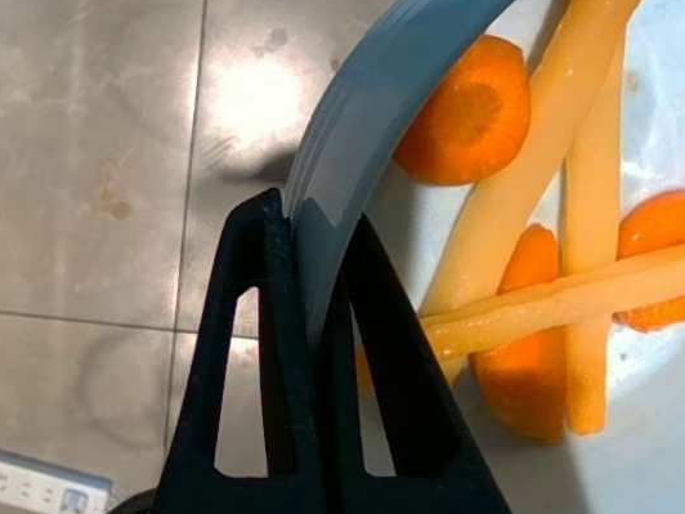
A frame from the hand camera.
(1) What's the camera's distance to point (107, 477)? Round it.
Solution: Looks like 1.07 m.
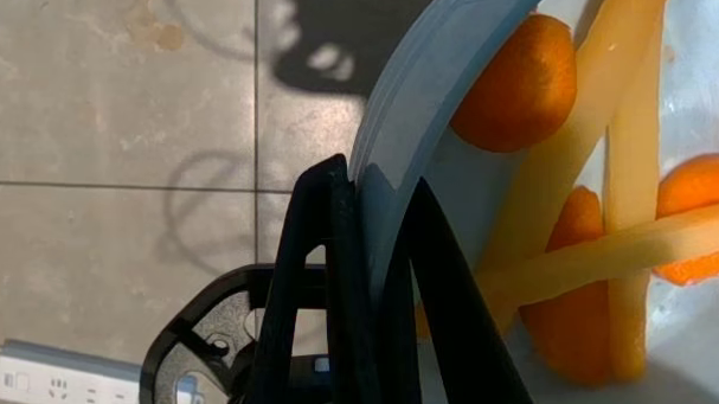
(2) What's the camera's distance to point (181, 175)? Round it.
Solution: Looks like 0.74 m.
